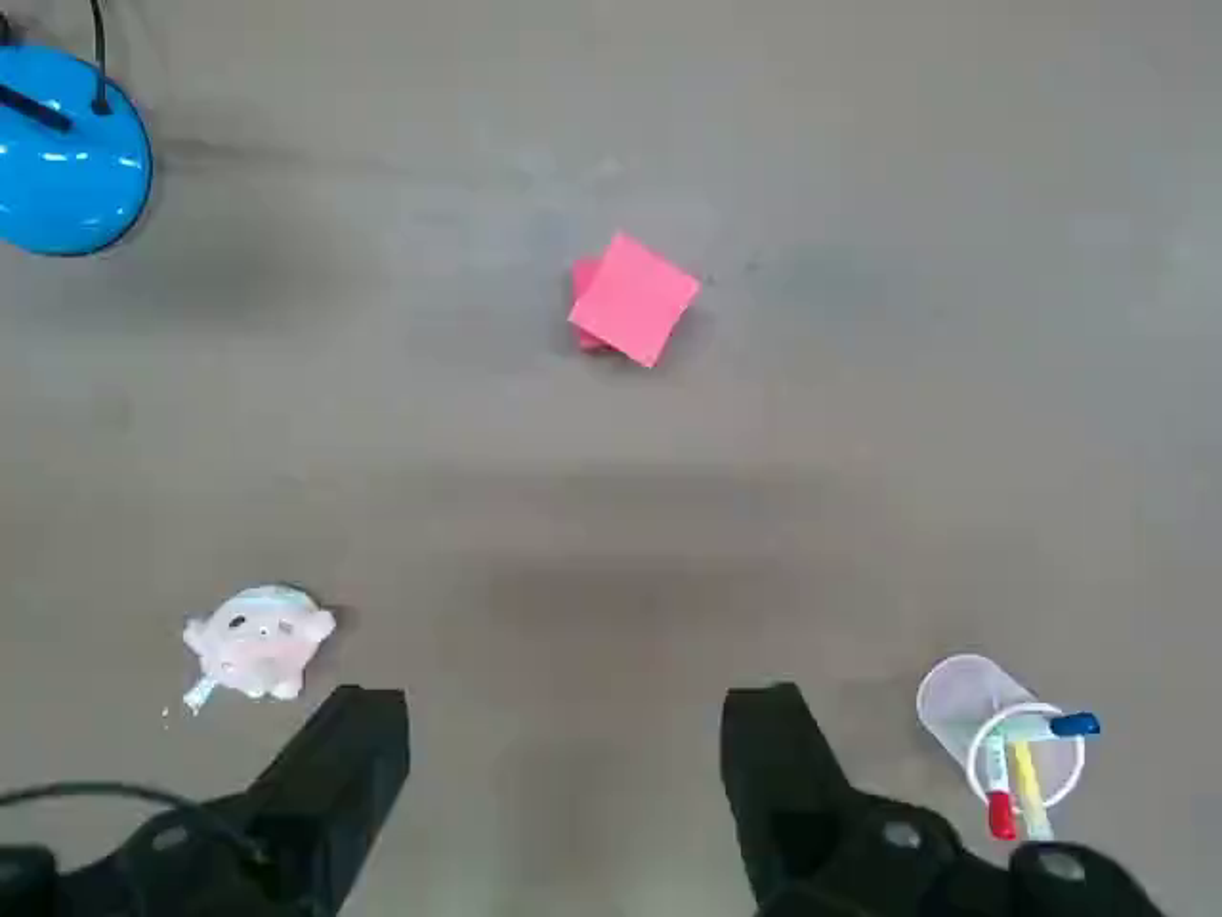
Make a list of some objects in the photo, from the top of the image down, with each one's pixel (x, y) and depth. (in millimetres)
1. pink sticky note pad: [583, 270]; 506 mm
2. pink sticky note pad: [634, 298]; 450 mm
3. pink plush toy: [258, 642]; 554 mm
4. clear plastic cup: [965, 698]; 614 mm
5. marker pen: [1032, 728]; 572 mm
6. marker pen: [997, 788]; 584 mm

